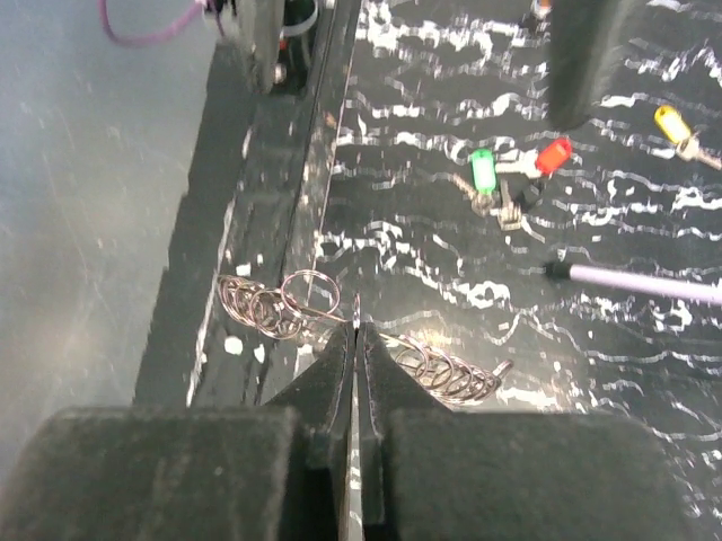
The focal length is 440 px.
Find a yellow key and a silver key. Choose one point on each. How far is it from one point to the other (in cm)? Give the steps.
Yellow key: pixel (668, 118), depth ≈ 49.4 cm
Silver key: pixel (688, 149), depth ≈ 48.9 cm
Gap in the image plane ≈ 4.1 cm
Depth gap = 49.4 - 48.9 = 0.5 cm
Total distance = √(gap in the image plane² + depth gap²) = √(4.1² + 0.5²) = 4.1 cm
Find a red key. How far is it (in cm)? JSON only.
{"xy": [557, 152], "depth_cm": 48.0}
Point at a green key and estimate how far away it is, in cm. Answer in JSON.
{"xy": [482, 158], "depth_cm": 47.9}
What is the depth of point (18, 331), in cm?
43.7
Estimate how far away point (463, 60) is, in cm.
50.7
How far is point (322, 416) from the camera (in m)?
0.074
